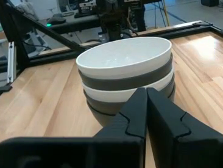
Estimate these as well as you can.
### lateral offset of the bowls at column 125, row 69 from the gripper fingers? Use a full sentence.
The lateral offset of the bowls at column 125, row 69 from the gripper fingertips is 0.016 meters left.

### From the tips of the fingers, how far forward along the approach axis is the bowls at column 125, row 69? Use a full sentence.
The axial distance from the jaws to the bowls at column 125, row 69 is 0.134 meters.

